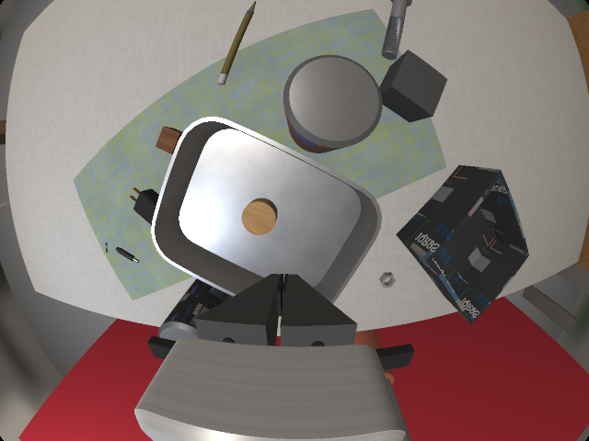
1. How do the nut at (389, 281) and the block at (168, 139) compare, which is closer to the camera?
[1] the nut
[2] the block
[2] the block
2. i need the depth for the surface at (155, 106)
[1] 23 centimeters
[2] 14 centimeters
[1] 23 centimeters
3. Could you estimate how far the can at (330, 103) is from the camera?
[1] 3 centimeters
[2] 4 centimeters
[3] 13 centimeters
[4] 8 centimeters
[3] 13 centimeters
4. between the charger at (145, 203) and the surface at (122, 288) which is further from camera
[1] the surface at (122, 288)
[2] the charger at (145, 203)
[1] the surface at (122, 288)
